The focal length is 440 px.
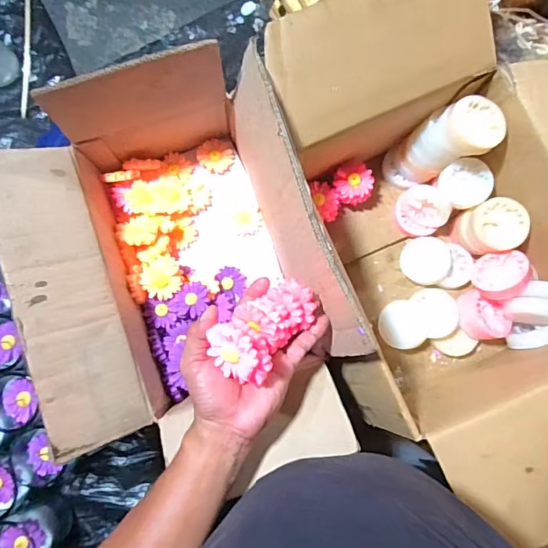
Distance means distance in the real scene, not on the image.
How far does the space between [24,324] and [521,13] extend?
2.350 feet

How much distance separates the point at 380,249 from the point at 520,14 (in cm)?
36.1

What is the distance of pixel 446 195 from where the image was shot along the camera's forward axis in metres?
0.581

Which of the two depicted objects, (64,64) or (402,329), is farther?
(64,64)

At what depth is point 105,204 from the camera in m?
0.585

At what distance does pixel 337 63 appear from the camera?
0.473 metres

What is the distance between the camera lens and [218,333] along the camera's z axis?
39.6 centimetres

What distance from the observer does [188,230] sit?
2.070 ft

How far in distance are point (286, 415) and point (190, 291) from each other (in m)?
0.214

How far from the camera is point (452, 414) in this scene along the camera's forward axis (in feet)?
1.898

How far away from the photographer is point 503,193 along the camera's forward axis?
0.586 metres

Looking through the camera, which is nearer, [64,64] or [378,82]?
[378,82]

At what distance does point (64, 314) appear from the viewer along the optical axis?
0.461 m

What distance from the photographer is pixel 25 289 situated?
1.468 ft

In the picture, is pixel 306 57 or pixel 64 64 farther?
pixel 64 64

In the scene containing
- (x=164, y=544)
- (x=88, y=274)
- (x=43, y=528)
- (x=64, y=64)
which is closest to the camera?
(x=164, y=544)

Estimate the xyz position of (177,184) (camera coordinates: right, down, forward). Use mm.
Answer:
(-140, -129, 620)

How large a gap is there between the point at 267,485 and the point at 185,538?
8.7cm

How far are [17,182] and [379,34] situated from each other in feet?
1.421

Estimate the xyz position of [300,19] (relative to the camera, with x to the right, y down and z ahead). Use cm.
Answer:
(2.7, -26.0, 43.7)

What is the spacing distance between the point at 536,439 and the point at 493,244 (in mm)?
231

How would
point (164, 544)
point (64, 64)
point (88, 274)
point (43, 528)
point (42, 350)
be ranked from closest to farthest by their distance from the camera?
point (164, 544), point (42, 350), point (88, 274), point (43, 528), point (64, 64)

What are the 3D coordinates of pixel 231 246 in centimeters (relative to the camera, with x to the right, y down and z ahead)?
(-6.3, -4.1, 63.7)
